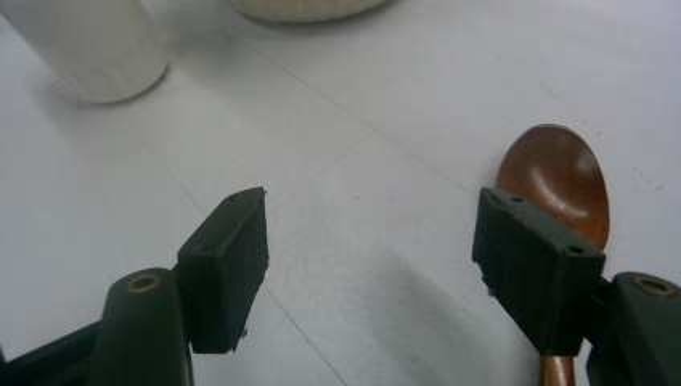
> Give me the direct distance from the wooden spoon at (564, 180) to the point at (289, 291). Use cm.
approximately 11.8 cm
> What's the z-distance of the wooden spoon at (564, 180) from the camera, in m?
approximately 0.138 m
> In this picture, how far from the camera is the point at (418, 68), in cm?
approximately 21.1 cm
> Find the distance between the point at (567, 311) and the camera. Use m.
approximately 0.068 m
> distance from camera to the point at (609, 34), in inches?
approximately 8.4 in
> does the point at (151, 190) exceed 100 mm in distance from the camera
yep
